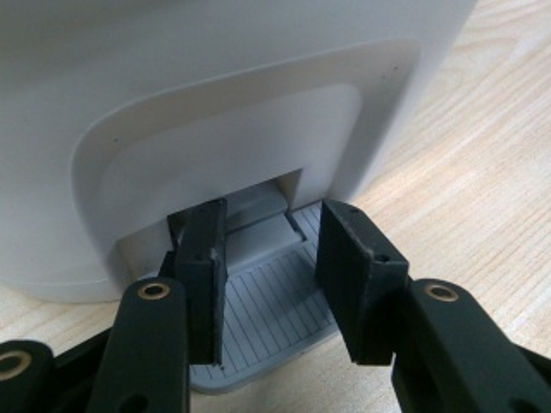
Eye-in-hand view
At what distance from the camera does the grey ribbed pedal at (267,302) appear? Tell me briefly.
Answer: In this image, the depth of the grey ribbed pedal at (267,302) is roughly 95 millimetres.
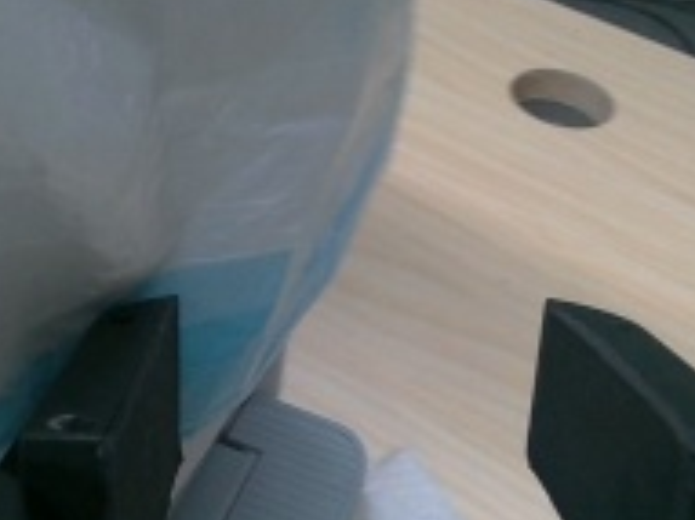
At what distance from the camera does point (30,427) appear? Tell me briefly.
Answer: In this image, the depth of point (30,427) is roughly 67 millimetres.
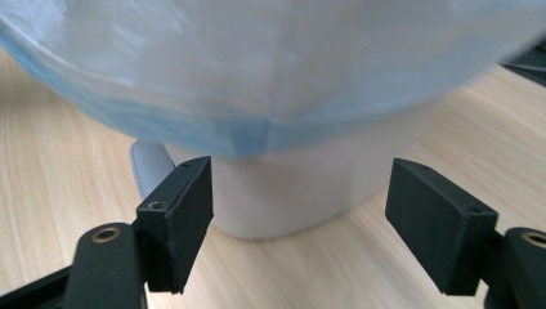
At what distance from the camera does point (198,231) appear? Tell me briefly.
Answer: In this image, the depth of point (198,231) is roughly 85 millimetres.
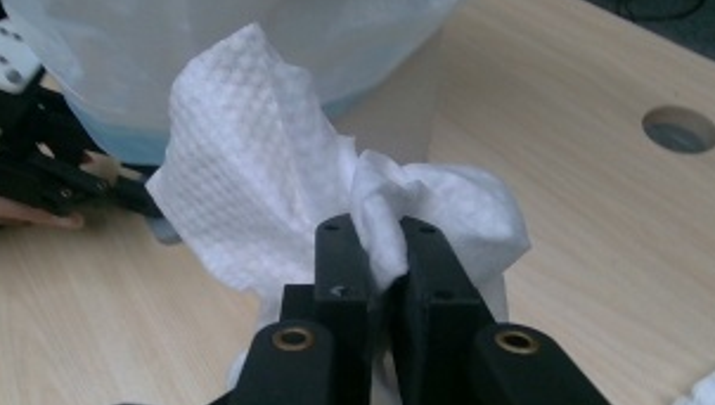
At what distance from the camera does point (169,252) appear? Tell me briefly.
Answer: In this image, the depth of point (169,252) is roughly 344 millimetres.
